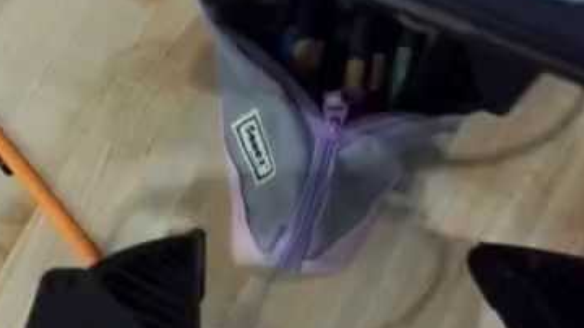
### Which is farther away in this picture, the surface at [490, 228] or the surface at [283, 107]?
the surface at [490, 228]

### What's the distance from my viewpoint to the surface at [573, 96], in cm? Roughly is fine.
40 centimeters

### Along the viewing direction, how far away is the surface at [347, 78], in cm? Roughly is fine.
35 centimeters

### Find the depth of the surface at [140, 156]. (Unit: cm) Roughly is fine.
37 centimeters

